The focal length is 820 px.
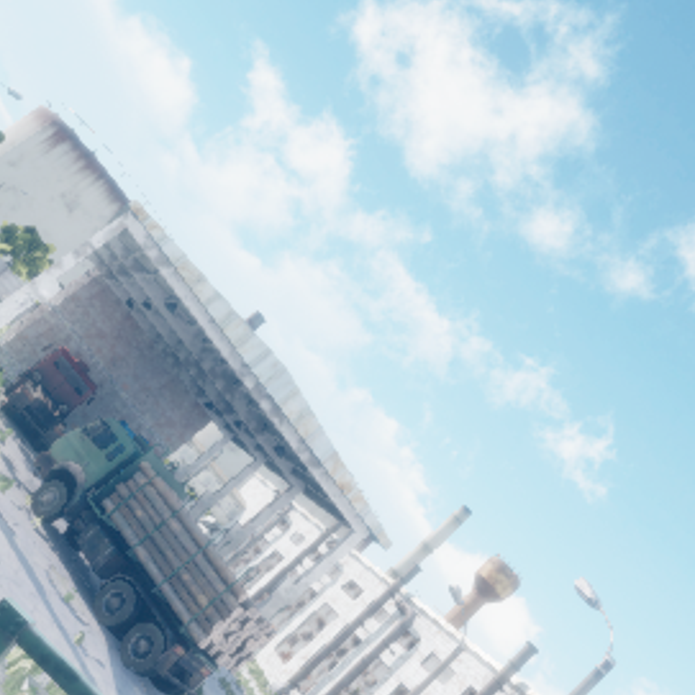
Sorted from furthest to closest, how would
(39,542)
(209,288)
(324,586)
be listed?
(324,586), (209,288), (39,542)

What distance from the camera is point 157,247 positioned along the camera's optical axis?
2534 centimetres

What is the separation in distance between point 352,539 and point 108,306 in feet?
75.6

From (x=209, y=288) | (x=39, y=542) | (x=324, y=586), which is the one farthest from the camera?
(x=324, y=586)

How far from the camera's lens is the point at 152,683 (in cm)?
2334

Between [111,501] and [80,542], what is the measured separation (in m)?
1.45

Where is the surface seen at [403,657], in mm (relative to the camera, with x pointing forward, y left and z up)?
(52054, -3247, -19100)

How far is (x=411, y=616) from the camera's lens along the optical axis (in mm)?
53102

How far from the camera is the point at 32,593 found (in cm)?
1821

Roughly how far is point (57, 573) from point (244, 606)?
5130 mm

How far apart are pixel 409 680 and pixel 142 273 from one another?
31.2m

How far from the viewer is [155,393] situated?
46071 mm

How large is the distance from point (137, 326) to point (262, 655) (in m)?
29.4

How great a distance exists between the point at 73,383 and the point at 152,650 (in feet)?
83.7

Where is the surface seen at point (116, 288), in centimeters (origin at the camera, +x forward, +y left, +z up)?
(4420, 1284, 328)

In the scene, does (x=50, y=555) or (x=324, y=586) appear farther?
(x=324, y=586)

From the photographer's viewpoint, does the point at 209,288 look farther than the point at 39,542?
Yes

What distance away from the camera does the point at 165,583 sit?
22.5m

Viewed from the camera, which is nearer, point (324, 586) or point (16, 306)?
point (16, 306)

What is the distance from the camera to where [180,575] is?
22490mm

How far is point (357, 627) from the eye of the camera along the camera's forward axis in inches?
2204

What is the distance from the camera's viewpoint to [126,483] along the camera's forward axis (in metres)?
24.7

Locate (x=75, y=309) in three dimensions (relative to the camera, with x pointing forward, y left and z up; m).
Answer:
(44.19, 15.13, 2.15)
